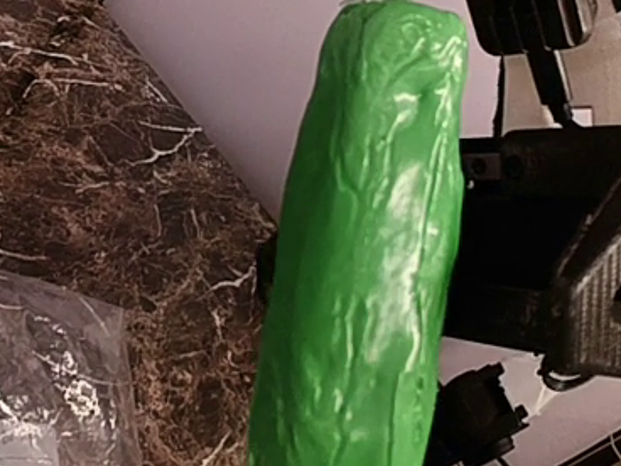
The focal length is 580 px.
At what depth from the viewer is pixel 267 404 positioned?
0.283ft

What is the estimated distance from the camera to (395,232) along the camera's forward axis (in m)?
0.09

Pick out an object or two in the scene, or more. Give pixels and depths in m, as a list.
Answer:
- long green cucumber (356, 313): 0.084 m

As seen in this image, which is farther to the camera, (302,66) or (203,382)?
(302,66)

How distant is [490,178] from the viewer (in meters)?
0.18

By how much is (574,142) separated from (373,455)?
0.362 ft

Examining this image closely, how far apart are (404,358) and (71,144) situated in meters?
0.50

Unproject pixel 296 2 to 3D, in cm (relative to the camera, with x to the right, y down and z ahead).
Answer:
(-1.9, -31.0, 73.8)

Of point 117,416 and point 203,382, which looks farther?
point 203,382

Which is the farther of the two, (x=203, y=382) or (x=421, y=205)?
(x=203, y=382)

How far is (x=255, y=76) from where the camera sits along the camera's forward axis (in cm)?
78.0

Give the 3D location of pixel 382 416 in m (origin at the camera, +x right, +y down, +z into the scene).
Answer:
(0.011, 0.027, 0.083)

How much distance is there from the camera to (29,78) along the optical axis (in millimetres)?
521

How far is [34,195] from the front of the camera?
438mm

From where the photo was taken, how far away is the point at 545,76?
16.7 cm

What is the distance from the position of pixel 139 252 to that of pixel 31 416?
20.6cm

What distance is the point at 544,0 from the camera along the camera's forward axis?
14.8 centimetres
